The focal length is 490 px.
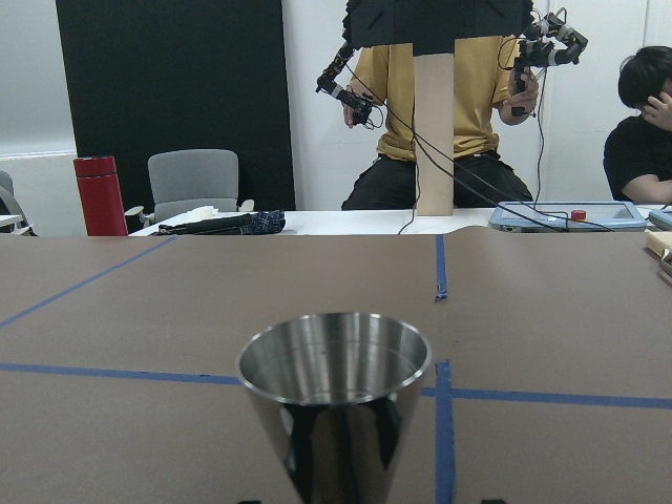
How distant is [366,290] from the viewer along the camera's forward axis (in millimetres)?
493

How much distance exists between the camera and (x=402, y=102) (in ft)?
5.50

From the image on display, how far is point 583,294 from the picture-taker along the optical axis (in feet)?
1.47

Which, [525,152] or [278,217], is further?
[525,152]

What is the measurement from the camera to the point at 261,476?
246 mm

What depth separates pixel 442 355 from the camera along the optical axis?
35.6 cm

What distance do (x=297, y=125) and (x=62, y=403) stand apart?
7.661 ft

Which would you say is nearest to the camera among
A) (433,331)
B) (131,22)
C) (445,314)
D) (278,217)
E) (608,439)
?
(608,439)

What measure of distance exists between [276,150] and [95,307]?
207.6 cm

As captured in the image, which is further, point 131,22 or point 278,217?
point 131,22

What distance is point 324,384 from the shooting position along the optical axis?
0.476ft

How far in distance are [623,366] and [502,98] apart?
144.6 cm

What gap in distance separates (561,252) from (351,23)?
2.828 ft

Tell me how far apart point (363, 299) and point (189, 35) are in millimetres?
2336

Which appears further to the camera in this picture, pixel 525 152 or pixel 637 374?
pixel 525 152

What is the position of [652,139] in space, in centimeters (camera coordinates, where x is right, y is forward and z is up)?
(106.3, 163.5, 38.9)

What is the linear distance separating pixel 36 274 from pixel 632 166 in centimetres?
173.7

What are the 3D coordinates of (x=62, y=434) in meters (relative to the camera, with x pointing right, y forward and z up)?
(-0.164, 0.290, -0.107)

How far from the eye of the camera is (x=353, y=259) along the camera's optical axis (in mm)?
594

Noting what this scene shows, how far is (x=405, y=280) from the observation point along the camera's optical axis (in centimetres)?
51.3

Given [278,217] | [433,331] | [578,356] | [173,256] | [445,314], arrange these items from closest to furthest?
[578,356], [433,331], [445,314], [173,256], [278,217]

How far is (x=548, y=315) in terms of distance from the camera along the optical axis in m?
0.41

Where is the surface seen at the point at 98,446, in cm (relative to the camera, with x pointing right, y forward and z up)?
(-13.6, 27.7, -10.9)
